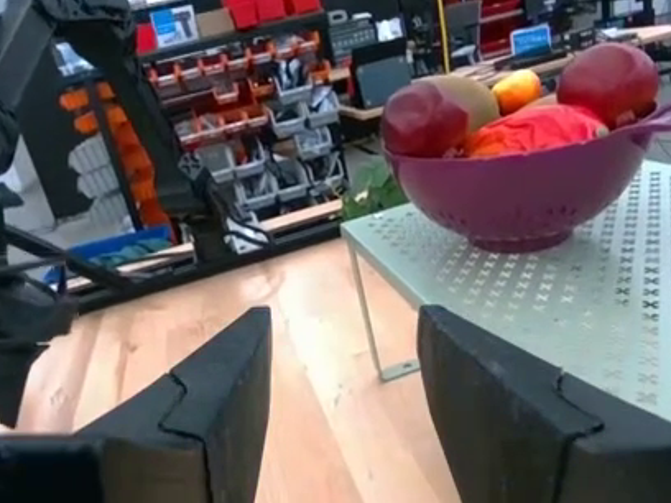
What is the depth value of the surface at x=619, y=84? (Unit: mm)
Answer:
Approximately 285 millimeters
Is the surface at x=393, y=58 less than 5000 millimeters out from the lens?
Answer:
Yes
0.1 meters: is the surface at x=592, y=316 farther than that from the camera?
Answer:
Yes
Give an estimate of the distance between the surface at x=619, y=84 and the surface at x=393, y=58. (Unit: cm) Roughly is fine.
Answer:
Approximately 228 centimeters
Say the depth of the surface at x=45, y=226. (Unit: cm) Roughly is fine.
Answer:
Approximately 420 centimeters
